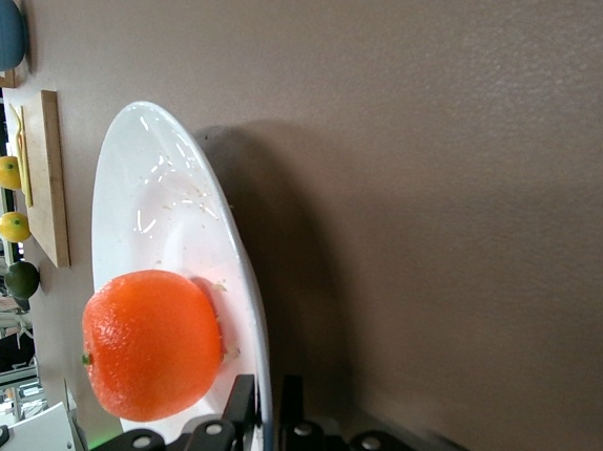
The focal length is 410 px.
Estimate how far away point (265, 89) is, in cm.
16.9
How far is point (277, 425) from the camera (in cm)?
14.8
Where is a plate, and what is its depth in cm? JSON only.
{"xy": [157, 198], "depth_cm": 23.2}
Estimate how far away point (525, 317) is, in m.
0.098
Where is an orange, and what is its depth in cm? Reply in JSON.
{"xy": [152, 344], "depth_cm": 17.1}
